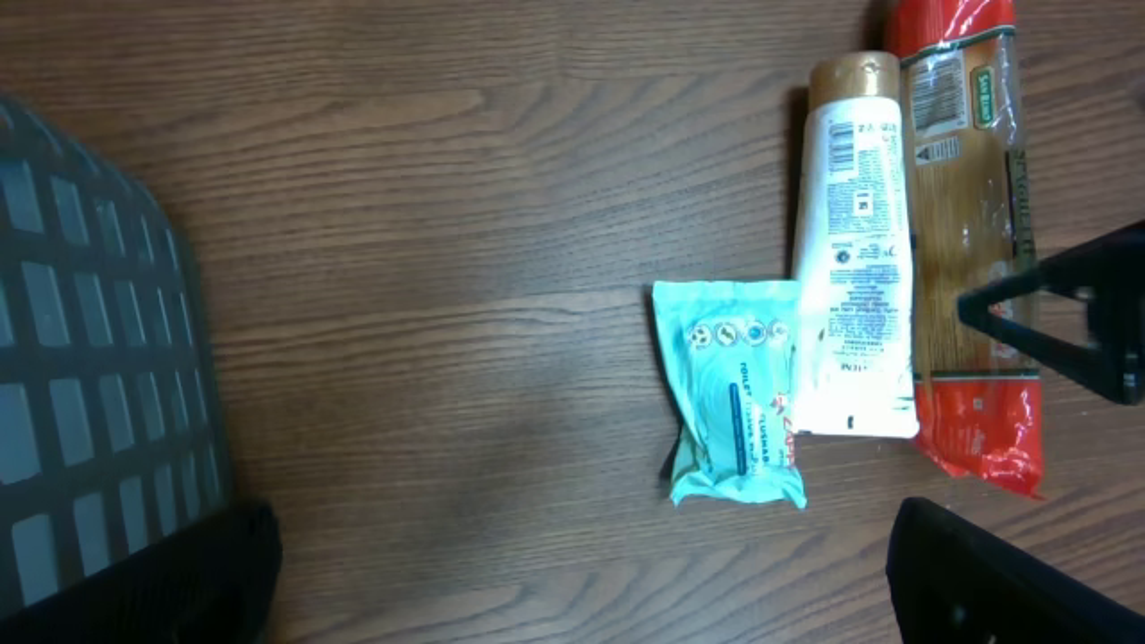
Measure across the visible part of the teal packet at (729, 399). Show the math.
Physical size ≈ 12.0 cm
Edge pixels: (725, 282), (733, 499)
Size in pixels = √((733 − 725)² + (499 − 282)²) = 217 px
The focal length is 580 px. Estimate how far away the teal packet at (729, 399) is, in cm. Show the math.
Depth = focal length × physical size / size in pixels = 580 × 12.0 / 217 = 32.1 cm
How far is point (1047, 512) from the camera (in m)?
0.370
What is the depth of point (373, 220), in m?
0.325
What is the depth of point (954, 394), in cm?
31.3
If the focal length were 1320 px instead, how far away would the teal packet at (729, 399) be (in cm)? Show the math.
Depth = focal length × physical size / size in pixels = 1320 × 12.0 / 217 = 73.0 cm
